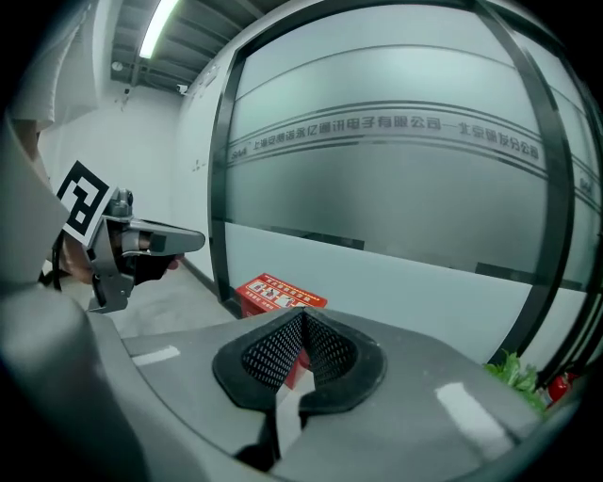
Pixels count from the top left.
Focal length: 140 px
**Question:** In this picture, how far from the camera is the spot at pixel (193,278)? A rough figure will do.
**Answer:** Approximately 58 inches

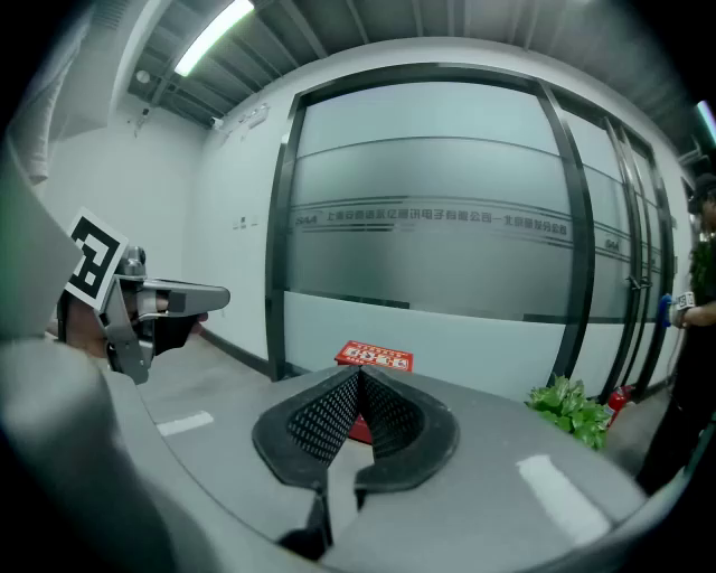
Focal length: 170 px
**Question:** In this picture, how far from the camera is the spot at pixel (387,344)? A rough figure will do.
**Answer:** Approximately 38 inches

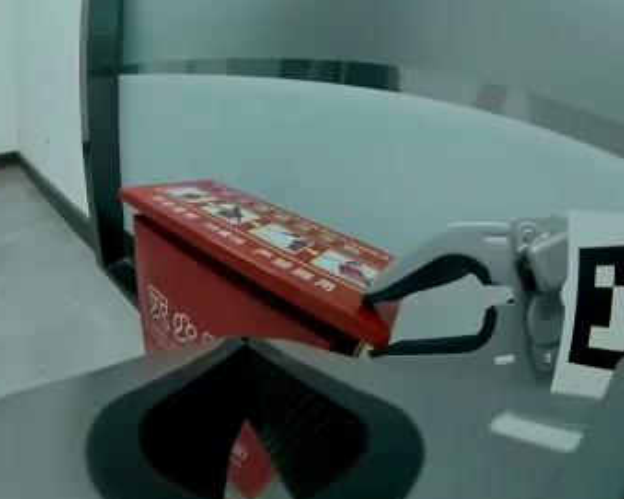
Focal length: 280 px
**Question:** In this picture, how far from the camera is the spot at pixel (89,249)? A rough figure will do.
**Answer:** Approximately 40 inches

